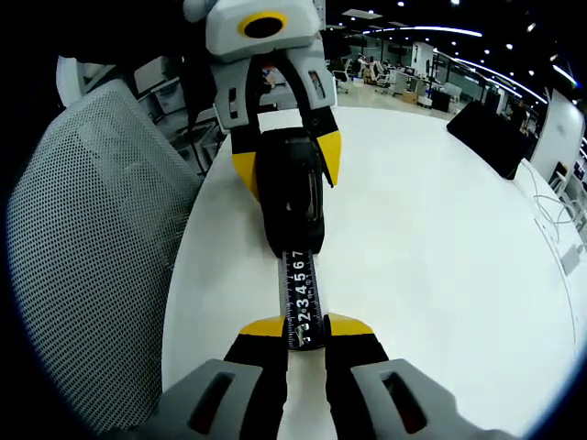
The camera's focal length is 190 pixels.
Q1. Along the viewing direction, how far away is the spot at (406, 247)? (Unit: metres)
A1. 0.159 m

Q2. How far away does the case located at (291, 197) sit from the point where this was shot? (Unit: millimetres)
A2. 123 mm

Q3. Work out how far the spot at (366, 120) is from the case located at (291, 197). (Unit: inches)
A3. 14.0 in

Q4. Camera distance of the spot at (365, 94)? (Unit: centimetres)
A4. 325.0 cm

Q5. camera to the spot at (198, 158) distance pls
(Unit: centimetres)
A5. 108.9 cm

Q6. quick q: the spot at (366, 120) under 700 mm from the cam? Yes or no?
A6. yes

